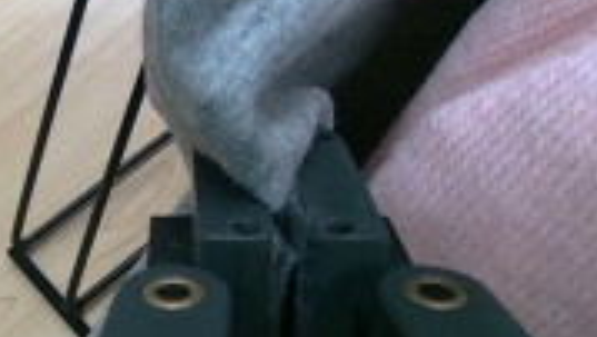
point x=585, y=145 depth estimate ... 0.095 meters
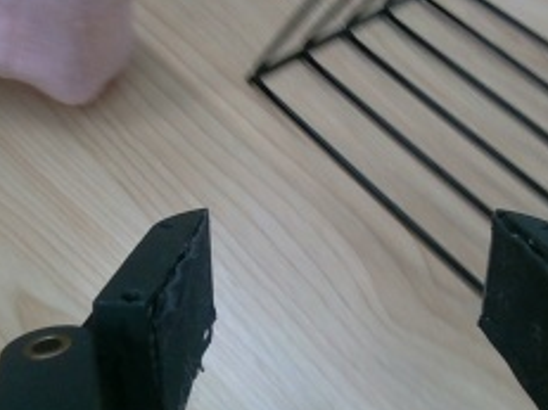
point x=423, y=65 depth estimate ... 0.274 meters
